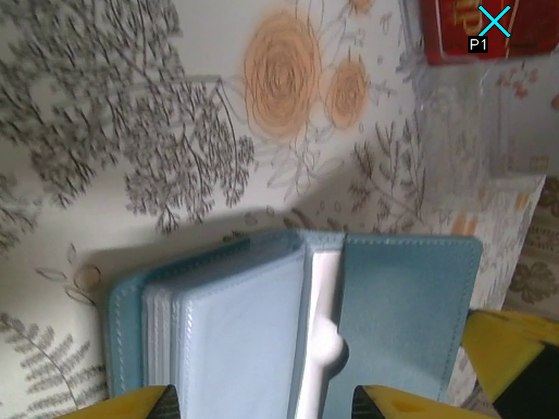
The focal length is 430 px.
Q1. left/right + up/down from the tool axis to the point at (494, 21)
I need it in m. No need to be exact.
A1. right 0.10, up 0.08

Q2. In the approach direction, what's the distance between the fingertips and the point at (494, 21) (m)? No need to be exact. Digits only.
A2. 0.14

